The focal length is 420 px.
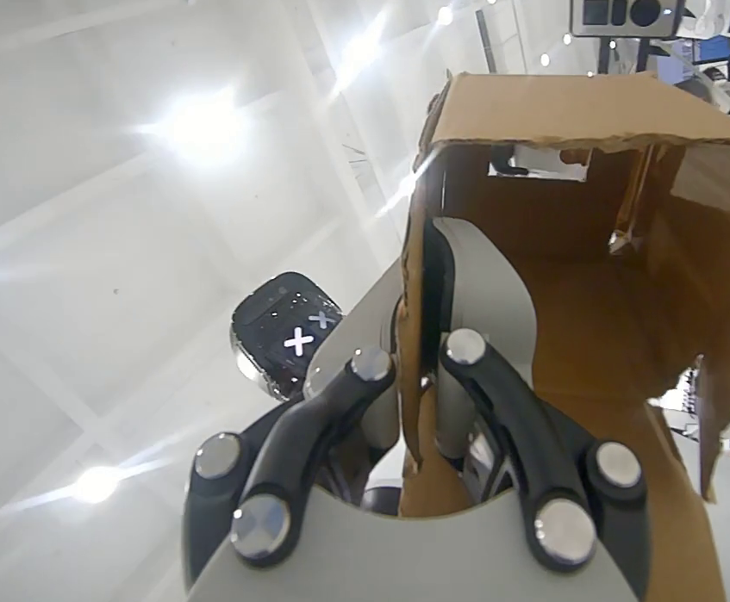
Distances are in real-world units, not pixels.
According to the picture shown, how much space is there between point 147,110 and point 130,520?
3.379 metres

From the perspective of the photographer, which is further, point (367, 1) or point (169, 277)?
point (367, 1)

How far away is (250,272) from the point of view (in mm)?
4056

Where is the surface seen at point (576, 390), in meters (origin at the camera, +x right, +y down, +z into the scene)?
(0.081, 0.034, 0.153)

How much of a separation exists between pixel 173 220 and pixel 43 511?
2400mm

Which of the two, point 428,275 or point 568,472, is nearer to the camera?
point 568,472

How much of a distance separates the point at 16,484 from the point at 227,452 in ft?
13.730

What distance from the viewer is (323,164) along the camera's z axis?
438.0cm

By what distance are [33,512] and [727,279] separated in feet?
14.220

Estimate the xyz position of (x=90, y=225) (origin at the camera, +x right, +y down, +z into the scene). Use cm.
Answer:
(-209.6, -58.5, 328.4)

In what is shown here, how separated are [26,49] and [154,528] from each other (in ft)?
12.775

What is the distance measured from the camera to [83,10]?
3027mm

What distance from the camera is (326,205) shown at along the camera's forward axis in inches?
176.53

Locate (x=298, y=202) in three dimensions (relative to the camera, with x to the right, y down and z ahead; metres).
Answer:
(-0.627, -1.021, 4.284)

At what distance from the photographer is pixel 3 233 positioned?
2.971 m

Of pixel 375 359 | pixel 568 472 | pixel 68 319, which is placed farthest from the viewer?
pixel 68 319

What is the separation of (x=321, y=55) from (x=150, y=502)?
15.140ft

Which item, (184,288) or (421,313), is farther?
(184,288)

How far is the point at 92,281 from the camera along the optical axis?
3.337m

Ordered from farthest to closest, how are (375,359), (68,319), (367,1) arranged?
(367,1), (68,319), (375,359)

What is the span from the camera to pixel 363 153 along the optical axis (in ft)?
15.617

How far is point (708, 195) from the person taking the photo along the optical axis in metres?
0.105

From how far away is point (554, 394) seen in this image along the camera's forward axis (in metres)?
0.155
